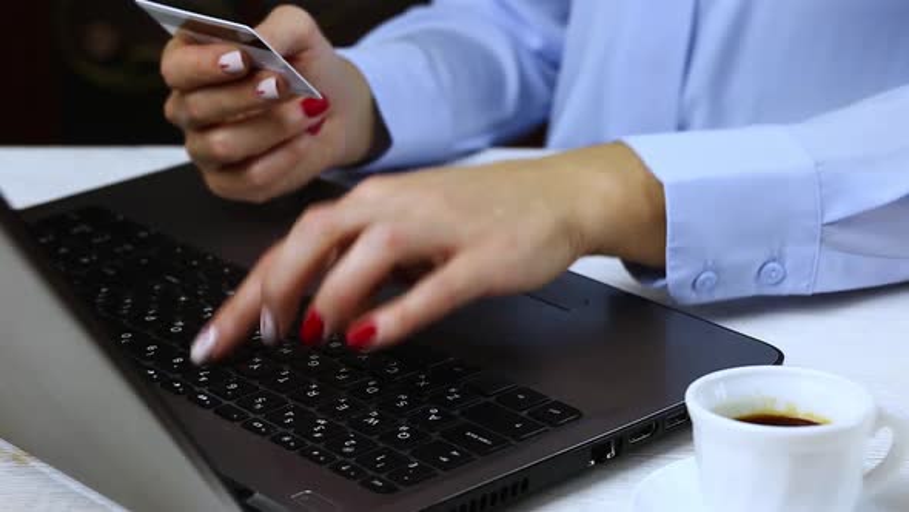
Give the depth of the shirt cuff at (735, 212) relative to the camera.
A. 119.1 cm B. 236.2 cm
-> A
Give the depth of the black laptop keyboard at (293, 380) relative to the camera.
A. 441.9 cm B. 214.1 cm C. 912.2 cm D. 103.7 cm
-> D
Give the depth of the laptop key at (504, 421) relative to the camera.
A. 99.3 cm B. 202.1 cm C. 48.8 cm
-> A
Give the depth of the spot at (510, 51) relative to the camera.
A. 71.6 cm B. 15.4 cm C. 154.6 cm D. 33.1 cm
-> C
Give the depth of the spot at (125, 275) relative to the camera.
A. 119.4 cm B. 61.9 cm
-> A
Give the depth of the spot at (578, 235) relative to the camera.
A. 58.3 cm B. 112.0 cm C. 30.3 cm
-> B
